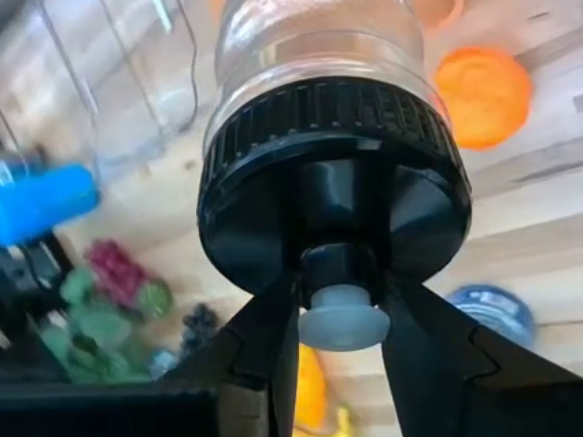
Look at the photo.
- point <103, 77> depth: 54.9 cm
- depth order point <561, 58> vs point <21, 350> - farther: point <21, 350>
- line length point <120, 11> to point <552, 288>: 51.7 cm
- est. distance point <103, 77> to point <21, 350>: 34.7 cm
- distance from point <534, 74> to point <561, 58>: 2.0 cm
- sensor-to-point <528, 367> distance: 6.0 cm
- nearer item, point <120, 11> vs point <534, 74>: point <534, 74>
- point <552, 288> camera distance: 36.9 cm
